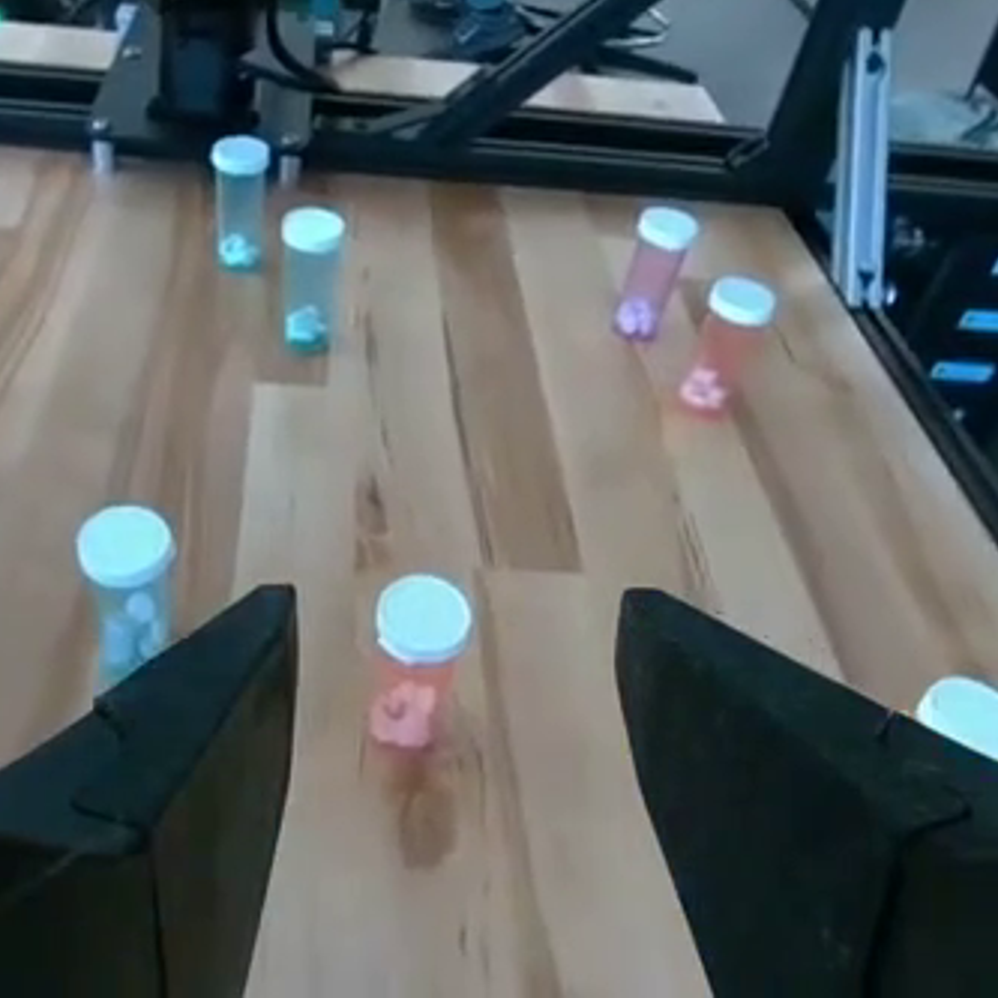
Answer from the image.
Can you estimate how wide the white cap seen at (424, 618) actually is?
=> The white cap seen at (424, 618) is approximately 0.026 meters in width.
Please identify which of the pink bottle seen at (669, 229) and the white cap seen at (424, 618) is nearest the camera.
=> Of the pink bottle seen at (669, 229) and the white cap seen at (424, 618), the shallower in depth is the white cap.
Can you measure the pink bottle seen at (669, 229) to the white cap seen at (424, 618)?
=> The vector from the pink bottle seen at (669, 229) to the white cap seen at (424, 618) has a length of 0.261 meters.
